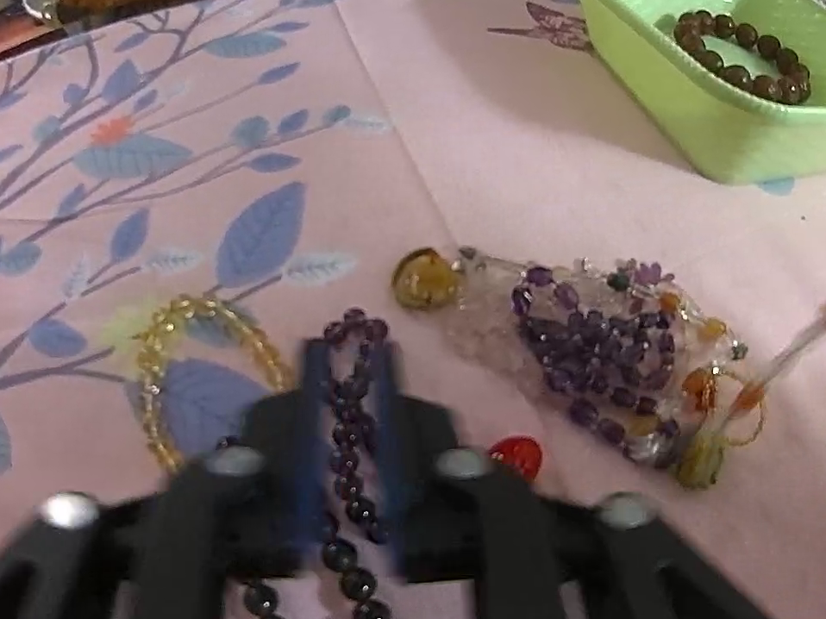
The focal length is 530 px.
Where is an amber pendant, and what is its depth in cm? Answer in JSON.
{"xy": [423, 280], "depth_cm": 16.8}
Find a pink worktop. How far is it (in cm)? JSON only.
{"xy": [509, 140], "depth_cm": 21.6}
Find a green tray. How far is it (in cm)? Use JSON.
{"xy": [794, 140], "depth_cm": 15.0}
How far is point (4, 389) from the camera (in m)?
0.159
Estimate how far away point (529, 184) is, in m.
0.197
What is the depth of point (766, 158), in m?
0.163
